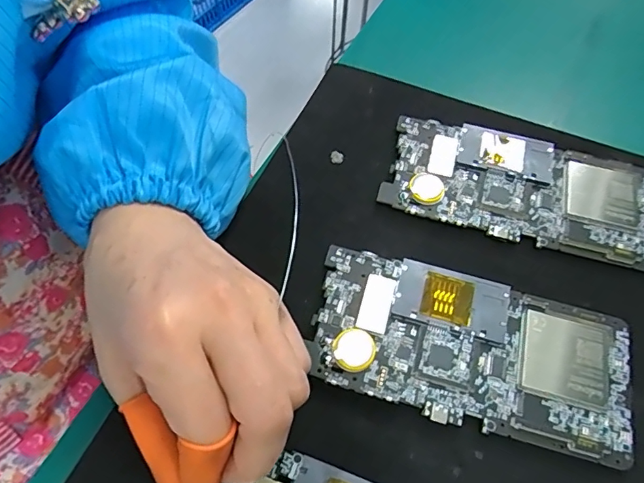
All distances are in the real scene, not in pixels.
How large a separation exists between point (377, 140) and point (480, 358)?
15.0 centimetres

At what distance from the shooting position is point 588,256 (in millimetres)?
256

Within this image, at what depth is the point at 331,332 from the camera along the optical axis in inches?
9.27

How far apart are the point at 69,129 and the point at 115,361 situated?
106 mm

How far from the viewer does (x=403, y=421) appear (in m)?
0.220

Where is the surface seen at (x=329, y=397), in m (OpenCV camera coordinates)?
(0.003, 0.073, 0.225)

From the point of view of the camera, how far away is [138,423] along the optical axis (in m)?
0.196

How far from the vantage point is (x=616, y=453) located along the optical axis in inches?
8.16

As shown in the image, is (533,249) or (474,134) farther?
(474,134)

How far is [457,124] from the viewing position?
0.971 feet

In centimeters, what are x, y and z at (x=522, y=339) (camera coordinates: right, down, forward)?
(9.8, 4.8, 23.3)

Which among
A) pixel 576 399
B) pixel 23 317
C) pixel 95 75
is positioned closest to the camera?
pixel 576 399

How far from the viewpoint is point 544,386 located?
0.220m

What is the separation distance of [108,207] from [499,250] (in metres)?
0.196

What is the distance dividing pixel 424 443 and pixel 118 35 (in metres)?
0.258

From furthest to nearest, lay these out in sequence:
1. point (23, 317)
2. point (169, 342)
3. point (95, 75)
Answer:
point (23, 317)
point (95, 75)
point (169, 342)

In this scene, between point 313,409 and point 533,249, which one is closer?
point 313,409

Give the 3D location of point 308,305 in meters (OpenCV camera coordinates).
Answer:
(-0.007, 0.033, 0.246)

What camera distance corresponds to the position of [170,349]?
16.2 centimetres

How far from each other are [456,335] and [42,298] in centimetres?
23.6

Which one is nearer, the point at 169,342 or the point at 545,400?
the point at 169,342

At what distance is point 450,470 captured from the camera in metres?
0.211

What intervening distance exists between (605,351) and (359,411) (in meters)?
0.122
